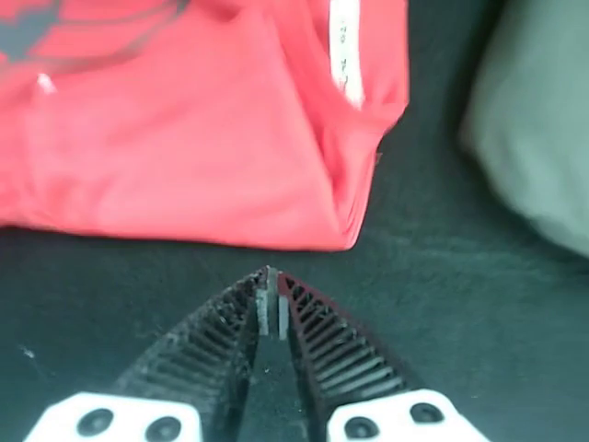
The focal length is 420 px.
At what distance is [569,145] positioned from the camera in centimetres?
17.1

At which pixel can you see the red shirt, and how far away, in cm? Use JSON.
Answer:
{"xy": [184, 157], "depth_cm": 18.4}

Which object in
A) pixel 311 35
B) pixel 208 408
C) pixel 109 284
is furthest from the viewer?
pixel 109 284

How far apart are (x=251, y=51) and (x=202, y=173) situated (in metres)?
0.056

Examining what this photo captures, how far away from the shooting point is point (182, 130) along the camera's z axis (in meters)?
0.184

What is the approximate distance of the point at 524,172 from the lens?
179mm

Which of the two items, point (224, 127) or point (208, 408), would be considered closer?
point (208, 408)

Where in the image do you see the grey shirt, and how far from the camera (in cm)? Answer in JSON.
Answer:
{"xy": [544, 139], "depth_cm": 17.4}

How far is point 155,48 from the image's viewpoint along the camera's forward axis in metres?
0.181

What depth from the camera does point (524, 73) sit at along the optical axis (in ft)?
0.578

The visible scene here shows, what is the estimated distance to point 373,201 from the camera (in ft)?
0.678

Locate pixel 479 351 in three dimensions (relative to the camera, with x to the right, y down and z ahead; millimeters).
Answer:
(98, 71, 217)

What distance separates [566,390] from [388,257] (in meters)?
0.120

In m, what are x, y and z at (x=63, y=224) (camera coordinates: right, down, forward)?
(-0.105, 0.005, 0.195)

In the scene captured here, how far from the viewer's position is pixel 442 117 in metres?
0.200

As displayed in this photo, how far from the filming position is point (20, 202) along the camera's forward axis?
19.4 centimetres

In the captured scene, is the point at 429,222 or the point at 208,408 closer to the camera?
the point at 208,408

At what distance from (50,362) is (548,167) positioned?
0.846ft

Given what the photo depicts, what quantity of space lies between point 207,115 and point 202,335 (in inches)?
4.39
